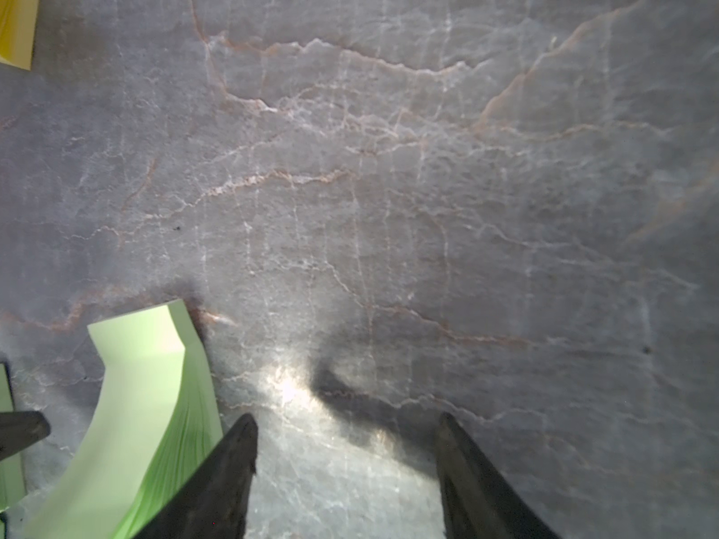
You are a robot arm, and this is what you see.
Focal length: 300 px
the counter located at column 376, row 186 observed depth = 10.0 centimetres.
Distance (the point at column 118, row 108, the point at column 589, row 230) = 18.6 centimetres.
farther from lens, the point at column 234, row 209 or the point at column 69, row 377 = The point at column 69, row 377.
farther from viewpoint the point at column 277, row 64 vs the point at column 589, row 230 = The point at column 277, row 64.
the point at column 455, row 317-the point at column 118, row 108 closer to camera = The point at column 455, row 317.
estimated depth of the point at column 170, row 221 = 12.5 centimetres.
Distance (the point at column 234, row 209, the counter located at column 376, row 186) = 5.7 centimetres.
